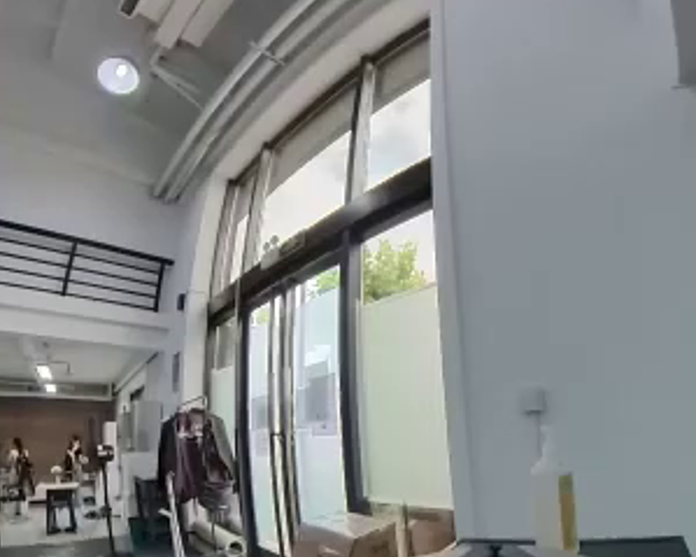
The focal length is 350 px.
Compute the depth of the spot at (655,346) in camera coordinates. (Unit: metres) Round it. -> 0.8
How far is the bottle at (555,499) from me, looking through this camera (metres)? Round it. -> 0.5
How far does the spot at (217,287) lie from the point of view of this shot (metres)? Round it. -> 4.6
